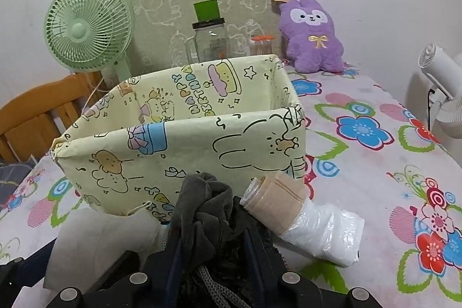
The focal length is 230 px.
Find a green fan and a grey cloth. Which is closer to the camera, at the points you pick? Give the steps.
Green fan: at (88, 26), depth ≈ 33.8 cm
Grey cloth: at (201, 213), depth ≈ 11.7 cm
Comparison: 11.7 < 33.8
Answer: grey cloth
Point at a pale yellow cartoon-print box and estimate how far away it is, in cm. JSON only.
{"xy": [229, 120], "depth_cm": 12.5}
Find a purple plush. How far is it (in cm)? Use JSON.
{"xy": [314, 48], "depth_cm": 40.8}
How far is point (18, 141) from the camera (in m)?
0.785
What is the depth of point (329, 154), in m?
0.230
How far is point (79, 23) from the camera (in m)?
0.327
